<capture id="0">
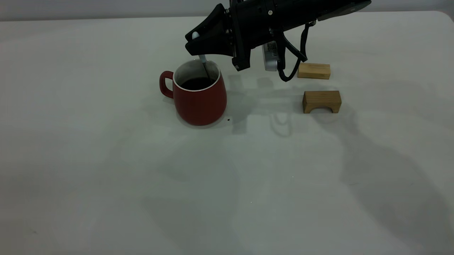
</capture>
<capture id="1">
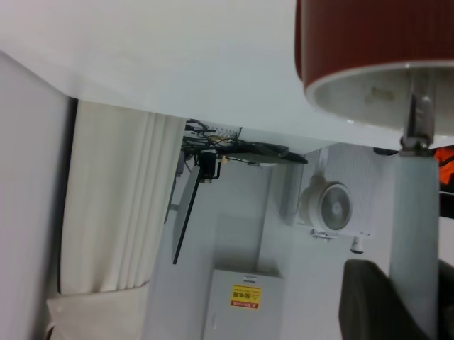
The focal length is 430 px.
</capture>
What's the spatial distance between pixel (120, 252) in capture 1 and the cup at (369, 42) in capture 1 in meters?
~0.74 meters
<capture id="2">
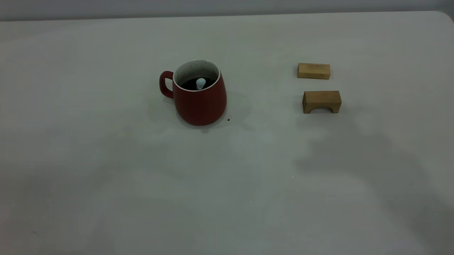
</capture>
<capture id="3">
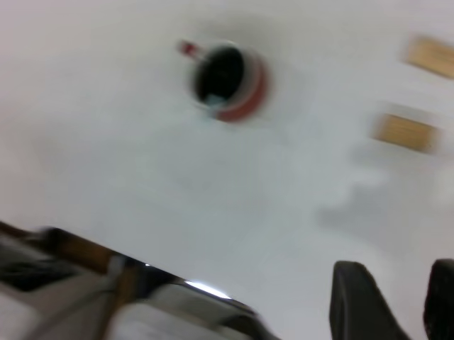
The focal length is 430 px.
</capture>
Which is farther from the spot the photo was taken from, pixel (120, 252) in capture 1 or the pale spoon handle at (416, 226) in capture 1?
pixel (120, 252) in capture 1
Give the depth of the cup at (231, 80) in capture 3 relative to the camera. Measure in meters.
~0.52 meters
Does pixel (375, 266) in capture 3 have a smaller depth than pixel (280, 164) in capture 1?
yes
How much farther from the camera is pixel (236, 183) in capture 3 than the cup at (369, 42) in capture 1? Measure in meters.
0.48 meters
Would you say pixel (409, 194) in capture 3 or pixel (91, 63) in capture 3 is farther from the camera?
pixel (91, 63) in capture 3
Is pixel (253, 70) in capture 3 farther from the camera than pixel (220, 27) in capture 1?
yes
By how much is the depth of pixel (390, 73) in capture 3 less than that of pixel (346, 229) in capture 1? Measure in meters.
2.24 meters
